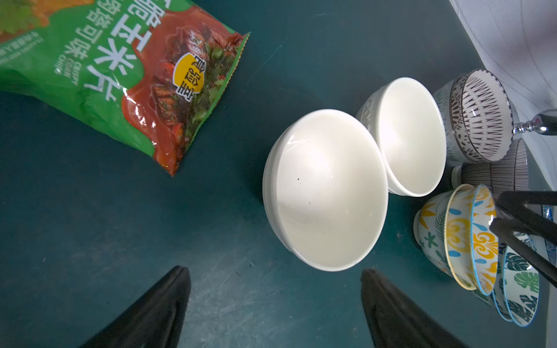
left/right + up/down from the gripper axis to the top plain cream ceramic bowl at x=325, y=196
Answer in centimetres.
right 5.1 and down 2.5
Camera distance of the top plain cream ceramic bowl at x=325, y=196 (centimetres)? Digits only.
20.0
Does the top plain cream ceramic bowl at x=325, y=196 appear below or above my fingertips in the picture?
above
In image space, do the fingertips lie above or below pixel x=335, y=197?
below
